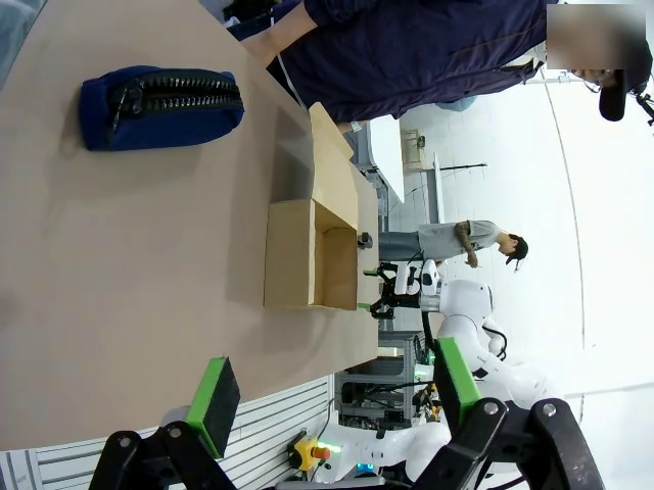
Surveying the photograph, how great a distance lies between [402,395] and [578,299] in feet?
8.06

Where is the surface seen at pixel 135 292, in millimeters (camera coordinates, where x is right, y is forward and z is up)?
(-214, 373, -46)

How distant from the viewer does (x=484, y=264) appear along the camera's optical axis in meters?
3.98

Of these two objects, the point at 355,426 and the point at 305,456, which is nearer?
the point at 305,456

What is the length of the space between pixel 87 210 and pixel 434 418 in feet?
9.52

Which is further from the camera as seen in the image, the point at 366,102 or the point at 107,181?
the point at 366,102

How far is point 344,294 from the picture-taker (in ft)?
2.67

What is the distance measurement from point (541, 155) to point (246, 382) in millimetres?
4514

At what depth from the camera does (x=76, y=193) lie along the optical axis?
30.4 centimetres

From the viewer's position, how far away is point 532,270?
3.75 metres

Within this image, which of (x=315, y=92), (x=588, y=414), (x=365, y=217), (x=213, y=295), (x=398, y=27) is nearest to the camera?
(x=213, y=295)

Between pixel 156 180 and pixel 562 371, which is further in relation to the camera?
pixel 562 371

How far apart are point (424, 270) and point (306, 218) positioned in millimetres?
380

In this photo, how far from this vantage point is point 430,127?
14.995 feet

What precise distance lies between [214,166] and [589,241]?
434.7 cm

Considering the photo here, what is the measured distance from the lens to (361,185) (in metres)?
1.15

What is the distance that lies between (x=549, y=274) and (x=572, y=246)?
0.43 meters

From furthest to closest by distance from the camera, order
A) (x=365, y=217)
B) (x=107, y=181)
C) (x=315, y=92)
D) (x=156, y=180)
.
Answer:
1. (x=365, y=217)
2. (x=315, y=92)
3. (x=156, y=180)
4. (x=107, y=181)

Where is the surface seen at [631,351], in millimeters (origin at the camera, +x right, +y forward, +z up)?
(3371, 3011, -1124)

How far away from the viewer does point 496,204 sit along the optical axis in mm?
4052

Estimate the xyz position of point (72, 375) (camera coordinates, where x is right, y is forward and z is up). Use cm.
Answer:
(-24.7, 28.4, -12.1)

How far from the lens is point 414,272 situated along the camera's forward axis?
86.5 centimetres

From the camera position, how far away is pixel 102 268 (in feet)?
1.09
